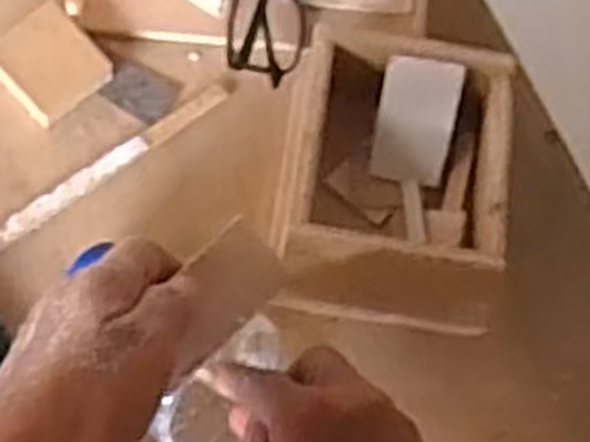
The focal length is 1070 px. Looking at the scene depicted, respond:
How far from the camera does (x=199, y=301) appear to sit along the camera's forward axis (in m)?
0.380

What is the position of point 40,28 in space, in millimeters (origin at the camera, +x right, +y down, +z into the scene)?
(-123, -93, 508)

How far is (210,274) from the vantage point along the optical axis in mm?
382

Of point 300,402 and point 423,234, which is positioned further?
point 423,234

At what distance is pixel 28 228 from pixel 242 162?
10.5 cm

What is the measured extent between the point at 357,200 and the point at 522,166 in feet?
0.290

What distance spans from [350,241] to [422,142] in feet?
0.235

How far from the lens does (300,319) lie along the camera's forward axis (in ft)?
1.601

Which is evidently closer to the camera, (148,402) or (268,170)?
(148,402)

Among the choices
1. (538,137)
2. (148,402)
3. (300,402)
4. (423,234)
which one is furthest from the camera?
(538,137)

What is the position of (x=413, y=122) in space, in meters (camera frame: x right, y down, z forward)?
(0.053, -0.044, 0.487)

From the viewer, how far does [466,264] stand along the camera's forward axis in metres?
0.440

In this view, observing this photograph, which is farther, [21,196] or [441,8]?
[441,8]

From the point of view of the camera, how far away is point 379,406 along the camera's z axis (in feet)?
1.227

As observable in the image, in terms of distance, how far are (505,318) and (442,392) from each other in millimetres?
44

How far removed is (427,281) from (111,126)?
174mm

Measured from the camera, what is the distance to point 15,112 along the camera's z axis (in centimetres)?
50.9

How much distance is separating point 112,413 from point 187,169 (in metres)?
0.203

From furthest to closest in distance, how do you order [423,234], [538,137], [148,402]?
[538,137], [423,234], [148,402]

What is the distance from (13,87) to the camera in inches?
20.05

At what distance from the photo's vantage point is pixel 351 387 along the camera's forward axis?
1.248 ft

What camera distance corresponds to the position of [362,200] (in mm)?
495

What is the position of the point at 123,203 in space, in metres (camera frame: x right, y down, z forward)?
(-0.080, -0.008, 0.496)
